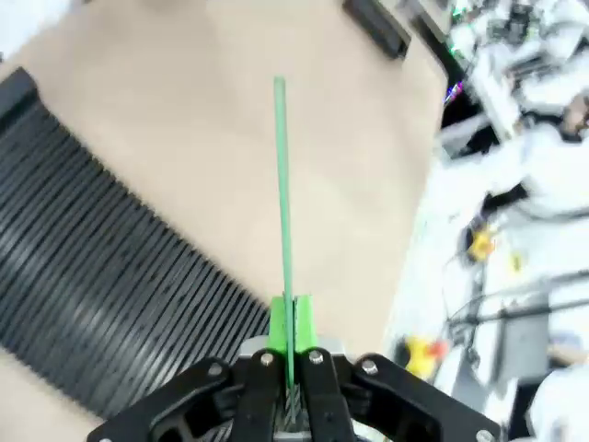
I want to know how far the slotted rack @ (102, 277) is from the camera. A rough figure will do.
Roughly 24 centimeters.
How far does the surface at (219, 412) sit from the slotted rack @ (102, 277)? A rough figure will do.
Roughly 19 centimeters.
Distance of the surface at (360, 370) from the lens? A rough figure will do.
Roughly 10 centimeters.
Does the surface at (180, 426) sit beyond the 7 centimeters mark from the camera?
Yes.
